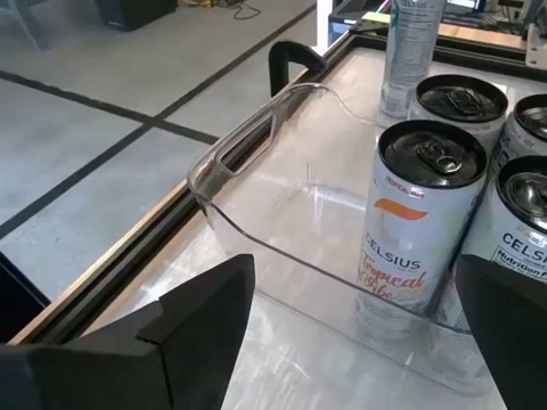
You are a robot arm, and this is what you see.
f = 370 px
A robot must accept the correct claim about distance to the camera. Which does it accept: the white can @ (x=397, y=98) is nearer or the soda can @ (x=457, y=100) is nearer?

the soda can is nearer

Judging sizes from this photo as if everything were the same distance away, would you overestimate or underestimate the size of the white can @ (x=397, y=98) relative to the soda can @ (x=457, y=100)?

underestimate

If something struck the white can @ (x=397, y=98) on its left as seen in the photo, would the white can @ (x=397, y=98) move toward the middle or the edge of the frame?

the edge

